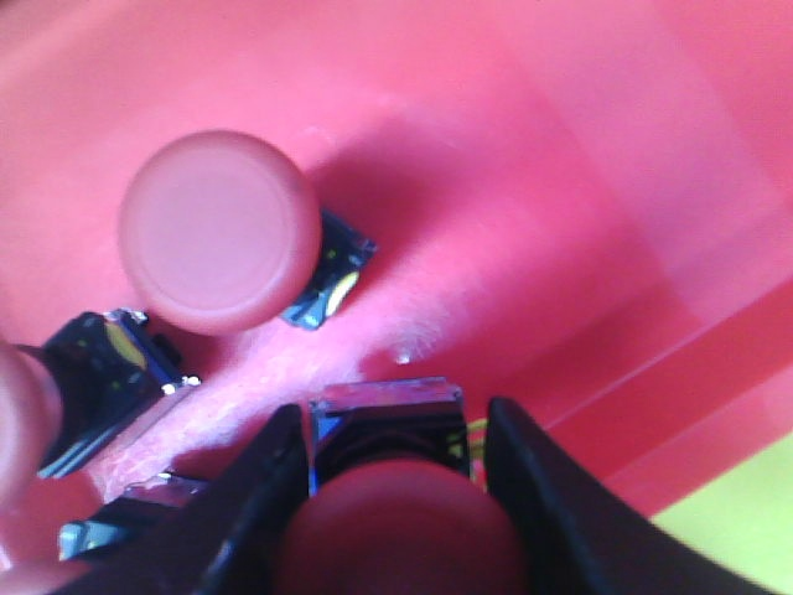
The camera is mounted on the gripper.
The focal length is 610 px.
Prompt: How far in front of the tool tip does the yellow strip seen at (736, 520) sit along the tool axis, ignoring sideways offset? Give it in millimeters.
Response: Around 46 mm to go.

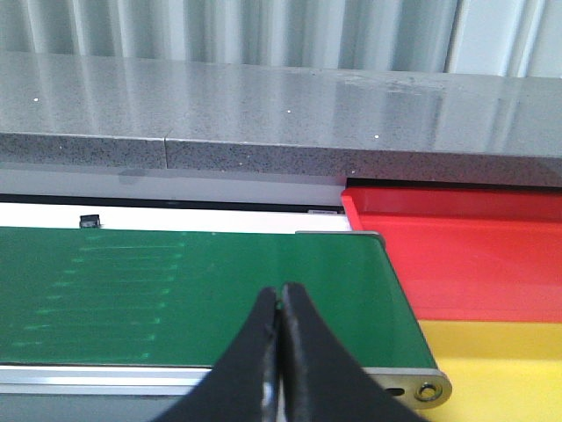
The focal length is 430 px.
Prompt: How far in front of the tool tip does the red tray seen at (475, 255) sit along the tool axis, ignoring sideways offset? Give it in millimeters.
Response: Around 337 mm to go.

